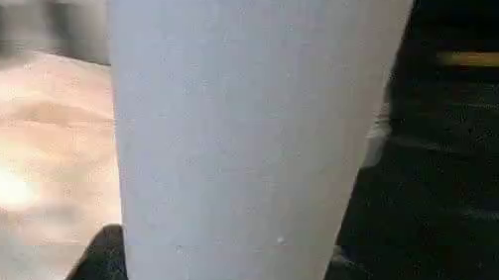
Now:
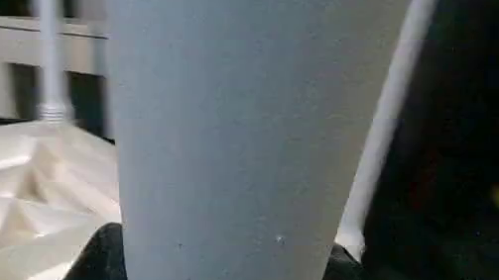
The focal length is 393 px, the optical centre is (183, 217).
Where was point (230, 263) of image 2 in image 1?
moved
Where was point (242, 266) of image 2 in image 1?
moved
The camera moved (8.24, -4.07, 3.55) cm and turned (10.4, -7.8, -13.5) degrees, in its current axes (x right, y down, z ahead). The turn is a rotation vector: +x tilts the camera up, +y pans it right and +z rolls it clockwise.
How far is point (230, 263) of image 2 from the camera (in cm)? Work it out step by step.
In image 1: it moved, so can't triangulate
Depth by eye ≈ 5.7 cm
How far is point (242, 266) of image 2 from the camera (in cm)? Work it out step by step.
In image 1: it moved, so can't triangulate
Depth by eye ≈ 5.7 cm
